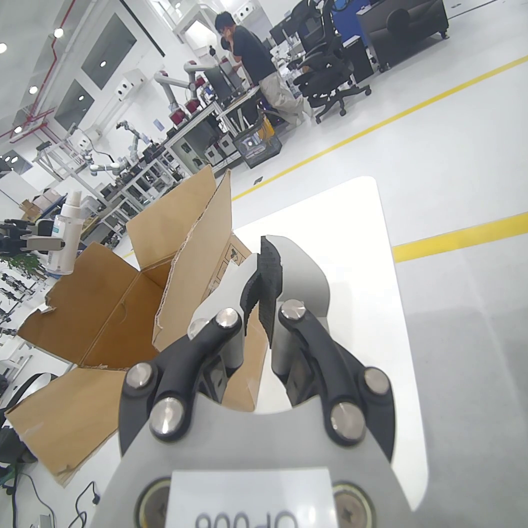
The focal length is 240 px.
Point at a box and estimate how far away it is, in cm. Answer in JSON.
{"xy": [110, 316], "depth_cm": 49.4}
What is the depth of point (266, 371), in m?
0.376
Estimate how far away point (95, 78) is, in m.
4.939
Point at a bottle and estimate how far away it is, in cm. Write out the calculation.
Location: (68, 224)
Endpoints: (58, 274), (75, 191)
Apparent size = sqrt((75 - 58)**2 + (274 - 191)**2) = 85 px
True size ~ 13.7 cm
Distance from the camera = focal length * true size / apparent size = 240 * 13.7 / 85 = 38.7 cm
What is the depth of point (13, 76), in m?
4.050
